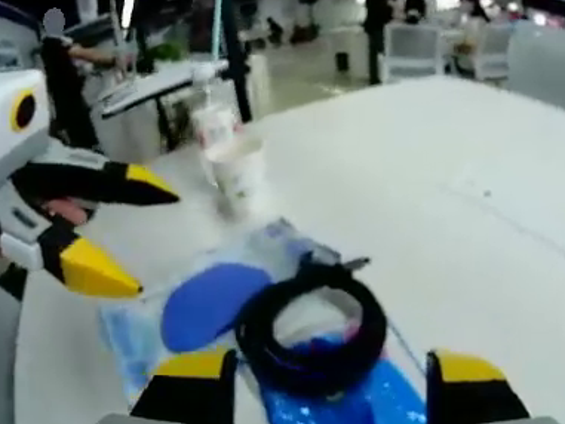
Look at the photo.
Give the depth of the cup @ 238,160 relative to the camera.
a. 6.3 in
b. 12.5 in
b
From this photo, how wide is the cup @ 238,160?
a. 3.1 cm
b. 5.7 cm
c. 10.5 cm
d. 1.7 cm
b
